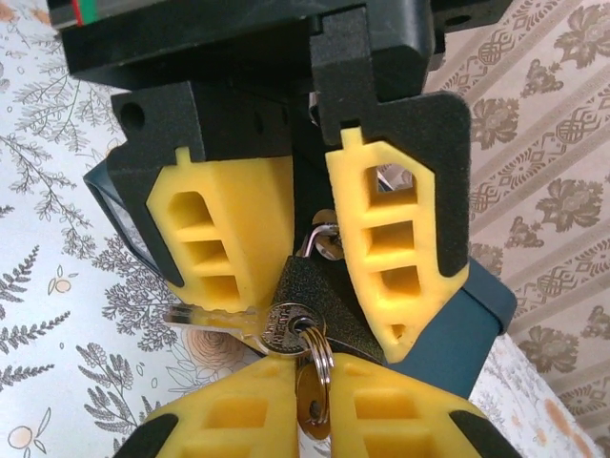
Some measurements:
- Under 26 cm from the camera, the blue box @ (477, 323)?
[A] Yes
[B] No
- A
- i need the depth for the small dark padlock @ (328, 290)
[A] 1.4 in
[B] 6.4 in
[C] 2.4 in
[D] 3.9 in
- D
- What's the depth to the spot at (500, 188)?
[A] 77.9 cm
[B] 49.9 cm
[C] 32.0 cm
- B
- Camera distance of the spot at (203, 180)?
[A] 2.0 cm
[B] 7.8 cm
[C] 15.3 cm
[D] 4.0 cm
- B
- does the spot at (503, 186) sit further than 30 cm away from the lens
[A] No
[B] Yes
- B
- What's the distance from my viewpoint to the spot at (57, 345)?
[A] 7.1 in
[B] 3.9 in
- A
